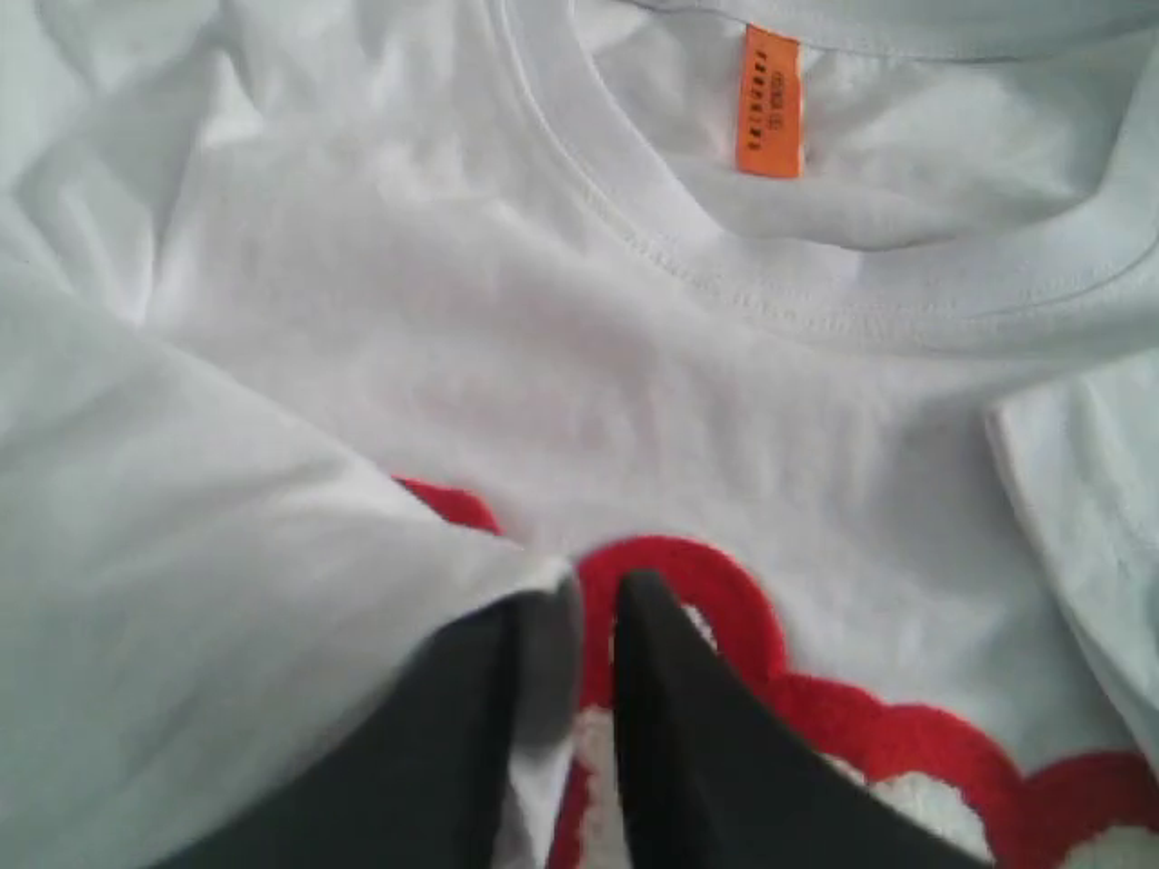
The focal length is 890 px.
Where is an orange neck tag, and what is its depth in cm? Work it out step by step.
Location: (770, 100)
Edges: (737, 101), (803, 101)
Apparent size = 803 - 737 = 66 px
Real size: about 1.6 cm
Distance from the camera = focal length * real size / apparent size = 890 * 1.6 / 66 = 21.6 cm
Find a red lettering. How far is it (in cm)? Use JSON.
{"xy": [725, 598], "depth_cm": 15.6}
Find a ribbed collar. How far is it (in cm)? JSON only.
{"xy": [817, 270], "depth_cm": 18.9}
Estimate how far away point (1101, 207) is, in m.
0.195
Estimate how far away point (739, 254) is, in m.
0.191
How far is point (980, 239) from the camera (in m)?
0.190
